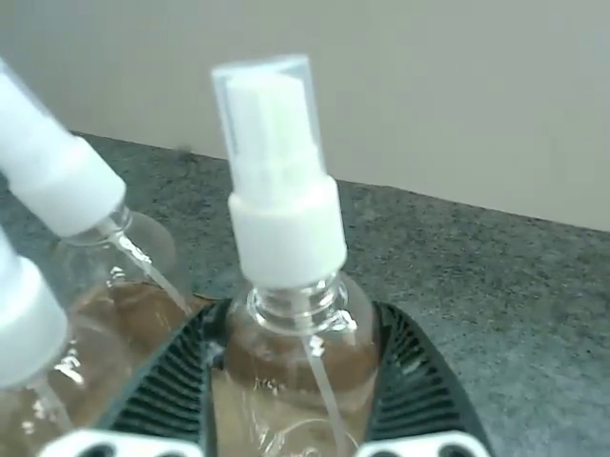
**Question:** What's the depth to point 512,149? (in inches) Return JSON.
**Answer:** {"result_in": 10.5}

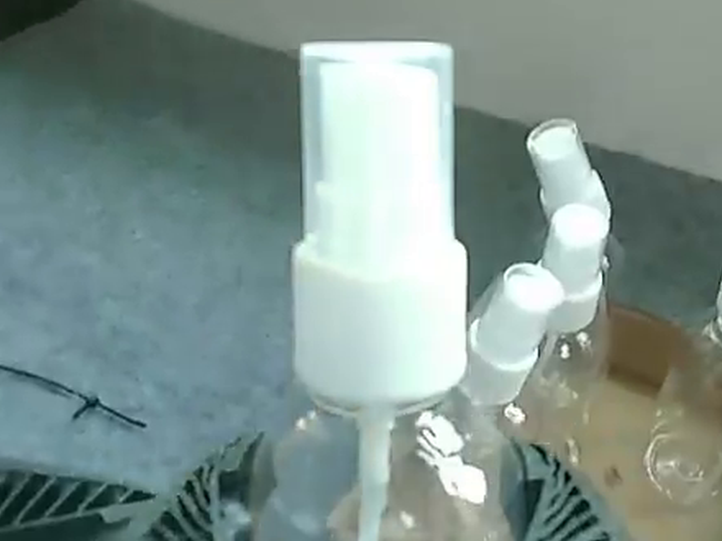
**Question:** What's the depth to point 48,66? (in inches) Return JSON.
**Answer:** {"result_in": 23.9}

